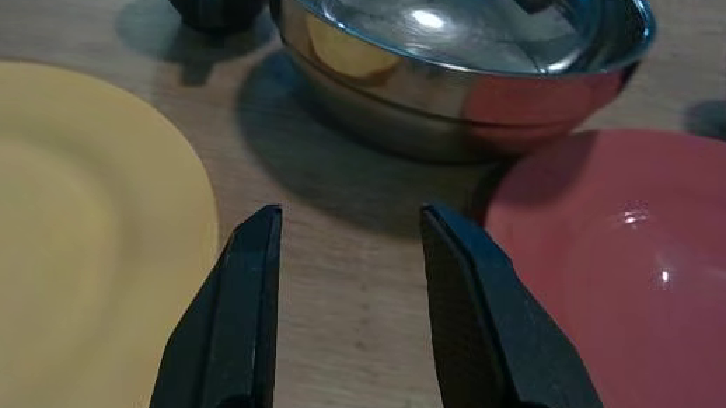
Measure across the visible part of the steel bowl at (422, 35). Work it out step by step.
True size ≈ 15.0 cm
Endpoints: (271, 8), (634, 73)
Apparent size = √((634 - 271)² + (73 - 8)²) = 369 px
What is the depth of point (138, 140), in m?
0.238
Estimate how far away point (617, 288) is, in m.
0.211
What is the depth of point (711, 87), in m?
0.334
